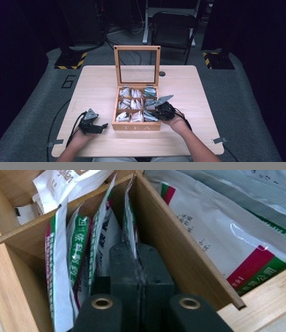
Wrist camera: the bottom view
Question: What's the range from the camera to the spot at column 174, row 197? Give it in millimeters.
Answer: 125

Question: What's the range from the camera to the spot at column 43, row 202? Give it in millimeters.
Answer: 146

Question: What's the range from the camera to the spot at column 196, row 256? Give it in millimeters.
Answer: 104

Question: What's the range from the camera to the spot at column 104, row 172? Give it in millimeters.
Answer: 132

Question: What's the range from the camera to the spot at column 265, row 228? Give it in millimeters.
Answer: 107

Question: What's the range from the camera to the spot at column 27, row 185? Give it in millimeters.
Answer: 171

